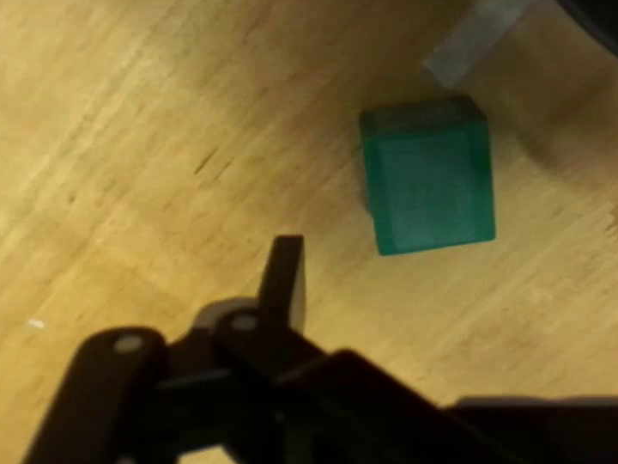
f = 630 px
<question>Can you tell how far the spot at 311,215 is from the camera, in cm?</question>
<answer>22.0 cm</answer>
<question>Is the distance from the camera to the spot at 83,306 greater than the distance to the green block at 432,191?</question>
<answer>Yes</answer>
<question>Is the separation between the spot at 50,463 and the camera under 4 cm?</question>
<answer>No</answer>
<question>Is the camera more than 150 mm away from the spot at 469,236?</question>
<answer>Yes</answer>
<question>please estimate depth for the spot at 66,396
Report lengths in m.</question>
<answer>0.098 m</answer>
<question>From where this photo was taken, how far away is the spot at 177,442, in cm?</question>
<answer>11.7 cm</answer>
